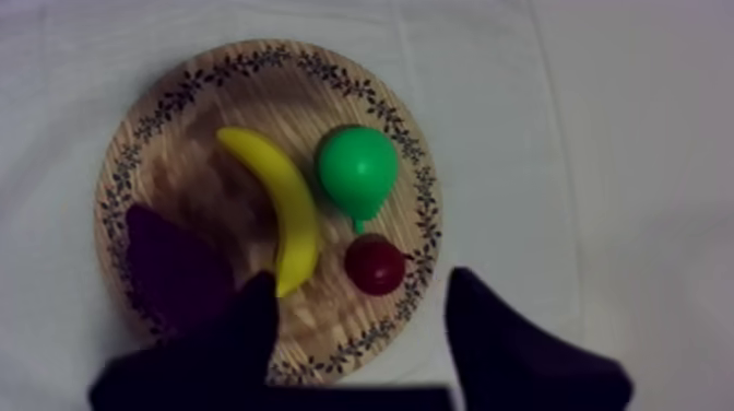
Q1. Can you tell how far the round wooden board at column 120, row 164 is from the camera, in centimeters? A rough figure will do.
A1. Around 29 cm.

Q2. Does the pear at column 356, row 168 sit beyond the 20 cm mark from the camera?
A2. Yes.

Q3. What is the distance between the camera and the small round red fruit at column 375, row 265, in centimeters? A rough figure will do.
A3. Around 34 cm.

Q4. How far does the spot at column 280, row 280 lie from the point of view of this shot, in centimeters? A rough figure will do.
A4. Around 33 cm.

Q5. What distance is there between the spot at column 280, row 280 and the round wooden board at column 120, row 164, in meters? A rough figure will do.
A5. Around 0.16 m.

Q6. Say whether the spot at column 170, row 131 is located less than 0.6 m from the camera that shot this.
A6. Yes.

